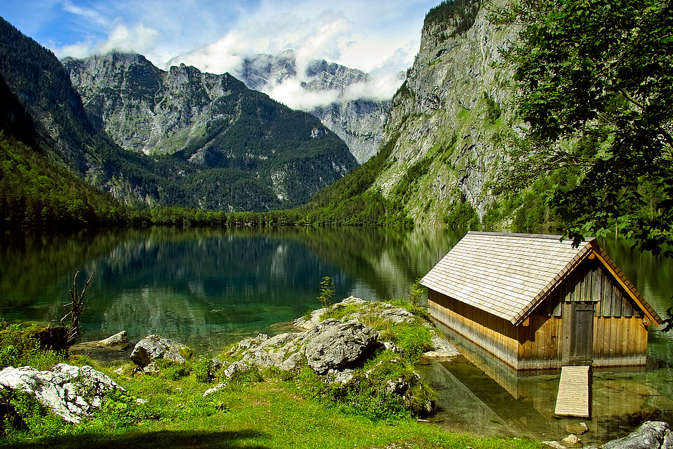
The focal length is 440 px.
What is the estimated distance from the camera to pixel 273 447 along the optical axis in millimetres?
10938

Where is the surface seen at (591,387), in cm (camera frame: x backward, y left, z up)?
(-1803, -1050, -671)

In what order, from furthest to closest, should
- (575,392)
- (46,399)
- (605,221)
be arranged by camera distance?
(575,392), (46,399), (605,221)

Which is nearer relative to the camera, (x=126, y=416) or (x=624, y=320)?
(x=126, y=416)

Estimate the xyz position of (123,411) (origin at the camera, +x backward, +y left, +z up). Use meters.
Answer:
(-12.16, 5.92, -5.20)

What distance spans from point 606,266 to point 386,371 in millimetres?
11057

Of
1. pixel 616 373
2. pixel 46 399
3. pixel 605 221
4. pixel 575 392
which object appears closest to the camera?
pixel 605 221

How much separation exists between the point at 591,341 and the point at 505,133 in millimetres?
11615

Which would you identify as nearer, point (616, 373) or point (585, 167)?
point (585, 167)

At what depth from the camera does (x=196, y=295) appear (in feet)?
158

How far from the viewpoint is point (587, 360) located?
20.0 m

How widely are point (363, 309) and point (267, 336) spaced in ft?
25.6

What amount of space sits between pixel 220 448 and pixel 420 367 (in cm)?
1348

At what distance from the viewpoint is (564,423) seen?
1508 cm

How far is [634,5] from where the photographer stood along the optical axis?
9875 mm

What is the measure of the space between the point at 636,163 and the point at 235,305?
38.0 meters

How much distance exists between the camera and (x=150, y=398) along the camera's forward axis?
14008 millimetres

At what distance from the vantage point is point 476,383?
1952cm

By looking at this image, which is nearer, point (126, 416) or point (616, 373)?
point (126, 416)

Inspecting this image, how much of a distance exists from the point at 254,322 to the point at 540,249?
2257 cm

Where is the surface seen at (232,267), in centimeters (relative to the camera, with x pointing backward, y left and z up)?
(-7262, 1726, -715)

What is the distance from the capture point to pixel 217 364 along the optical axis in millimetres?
18703

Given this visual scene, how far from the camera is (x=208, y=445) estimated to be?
34.6ft
